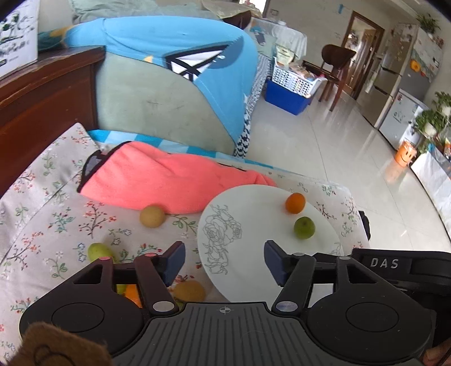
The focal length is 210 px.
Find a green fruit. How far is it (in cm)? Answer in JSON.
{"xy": [304, 226], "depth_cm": 27.2}
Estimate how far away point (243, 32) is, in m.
0.271
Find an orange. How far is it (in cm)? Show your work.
Position in the image: (295, 203)
Opposite edges: (288, 211), (303, 195)
Apparent size = √((303 − 288)² + (211 − 195)²) = 22 px
Actual size ≈ 3.2 cm
Distance = focal length × actual size ÷ apparent size = 210 × 3.2 ÷ 22 = 30.5 cm
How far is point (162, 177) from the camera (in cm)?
27.6
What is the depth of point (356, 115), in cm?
246.3
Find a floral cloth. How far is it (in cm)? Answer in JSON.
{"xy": [49, 225], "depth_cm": 20.3}
